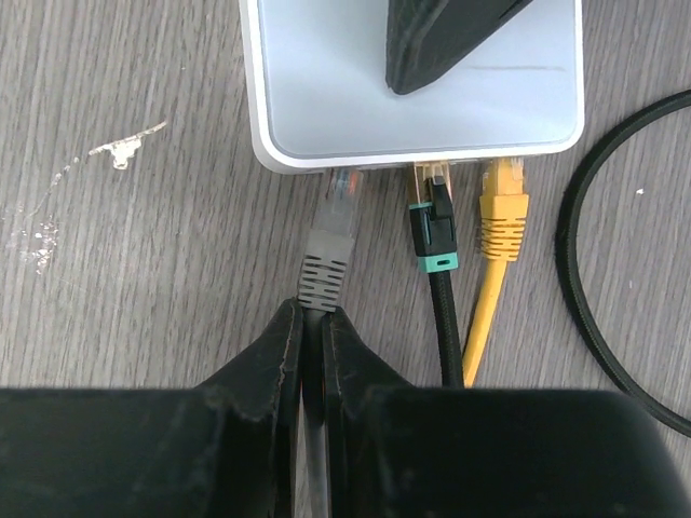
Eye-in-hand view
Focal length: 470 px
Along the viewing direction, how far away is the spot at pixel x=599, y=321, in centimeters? About 18.8cm
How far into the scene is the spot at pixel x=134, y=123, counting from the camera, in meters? About 0.134m
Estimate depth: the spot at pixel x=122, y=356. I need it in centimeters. About 13.8cm
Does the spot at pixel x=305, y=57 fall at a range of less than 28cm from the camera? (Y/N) Y
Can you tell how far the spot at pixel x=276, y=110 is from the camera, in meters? About 0.120m
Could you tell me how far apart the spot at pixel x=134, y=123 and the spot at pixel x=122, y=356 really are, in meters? About 0.070m
